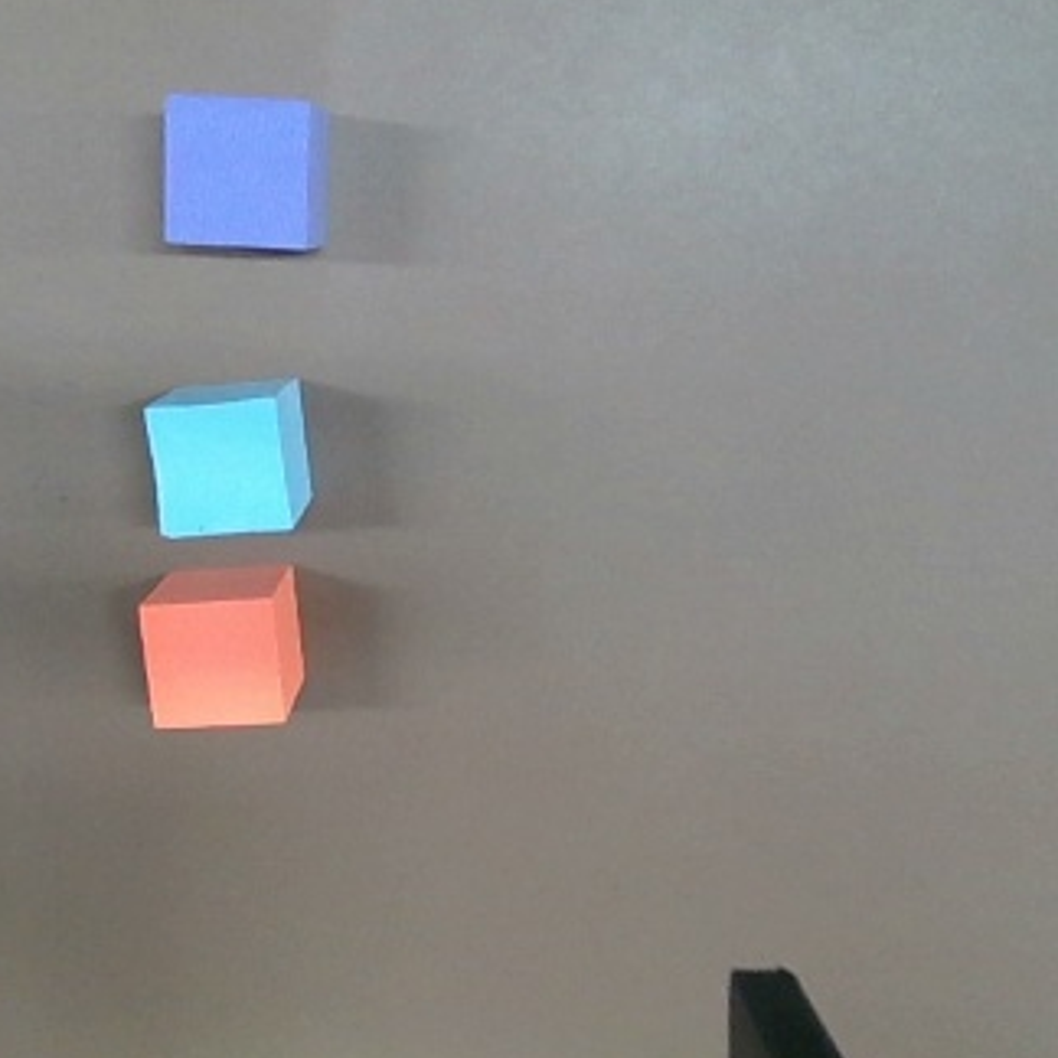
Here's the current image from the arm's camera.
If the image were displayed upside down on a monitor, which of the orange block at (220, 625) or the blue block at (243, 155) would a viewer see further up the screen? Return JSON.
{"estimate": "the orange block"}
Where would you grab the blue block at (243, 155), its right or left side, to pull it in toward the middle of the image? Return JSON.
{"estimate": "right"}
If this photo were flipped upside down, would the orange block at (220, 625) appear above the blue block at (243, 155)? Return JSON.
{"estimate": "yes"}
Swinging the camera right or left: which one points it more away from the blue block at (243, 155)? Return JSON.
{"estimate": "right"}
